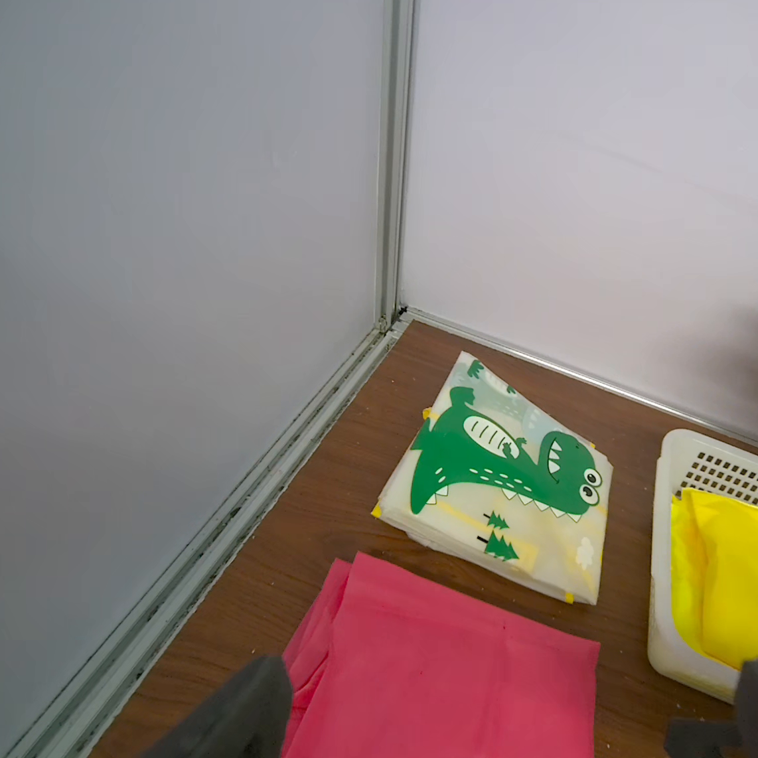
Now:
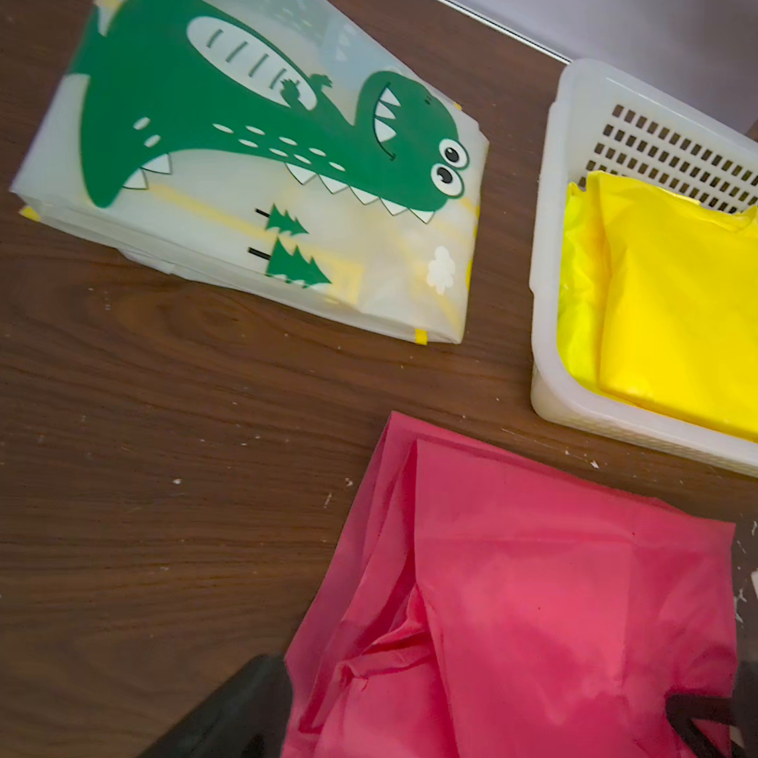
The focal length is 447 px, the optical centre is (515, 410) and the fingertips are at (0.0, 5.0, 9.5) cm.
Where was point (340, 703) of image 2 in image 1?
out of view
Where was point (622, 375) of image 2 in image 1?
[720, 639]
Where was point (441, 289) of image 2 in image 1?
[584, 565]
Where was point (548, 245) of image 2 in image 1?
[662, 541]
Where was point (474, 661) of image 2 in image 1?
out of view
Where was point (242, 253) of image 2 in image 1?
[473, 539]
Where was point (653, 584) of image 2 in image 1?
out of view
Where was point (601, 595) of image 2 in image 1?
out of view
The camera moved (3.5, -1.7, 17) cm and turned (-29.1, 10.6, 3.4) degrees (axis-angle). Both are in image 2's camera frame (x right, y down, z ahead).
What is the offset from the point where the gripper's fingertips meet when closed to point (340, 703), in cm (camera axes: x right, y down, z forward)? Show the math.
In image 1: out of view, so can't triangulate
Depth: about 22.3 cm
Right of the camera: about -8.7 cm
Down from the camera: about 13.6 cm
From the fingertips = (right, down, depth) - fingertips = (-8.7, 13.6, 22.3) - (0.0, 5.0, 9.5) = (-8.7, 8.6, 12.8) cm
Would the fingertips close on that exact spot? no
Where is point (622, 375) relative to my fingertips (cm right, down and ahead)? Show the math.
In image 1: (720, 639)
Lens distortion: small, but non-square pixels can throw off triangulation
Depth: about 32.6 cm
Right of the camera: about 7.8 cm
Down from the camera: about -2.4 cm
From the fingertips = (right, down, depth) - fingertips = (7.8, -2.4, 32.6) - (0.0, 5.0, 9.5) = (7.8, -7.4, 23.1) cm
Would the fingertips close on that exact spot? no
